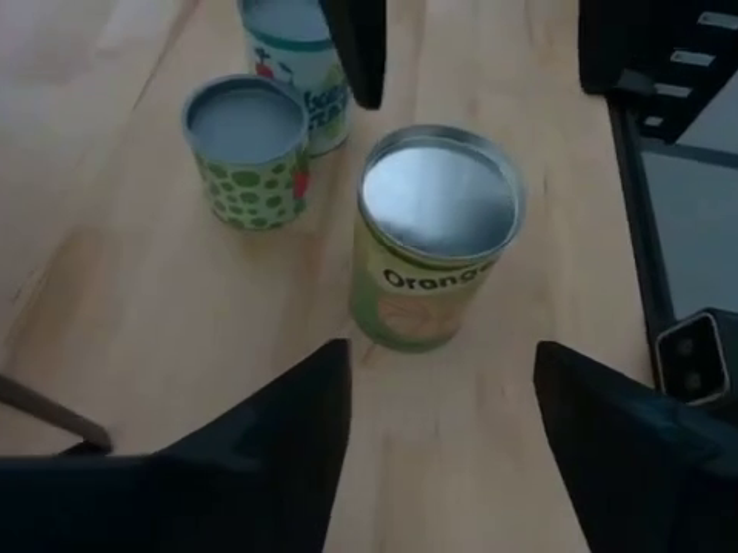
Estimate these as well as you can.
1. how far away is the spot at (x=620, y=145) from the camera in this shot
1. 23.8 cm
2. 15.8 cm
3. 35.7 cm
3.
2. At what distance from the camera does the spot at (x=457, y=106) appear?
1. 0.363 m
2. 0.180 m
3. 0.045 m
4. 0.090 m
1.
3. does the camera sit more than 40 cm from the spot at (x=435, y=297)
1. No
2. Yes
1.
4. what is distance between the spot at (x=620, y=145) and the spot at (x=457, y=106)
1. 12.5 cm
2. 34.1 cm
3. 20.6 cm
1.
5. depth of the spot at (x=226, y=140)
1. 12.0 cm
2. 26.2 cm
2.
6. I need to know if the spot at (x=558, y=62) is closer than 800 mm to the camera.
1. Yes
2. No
1.
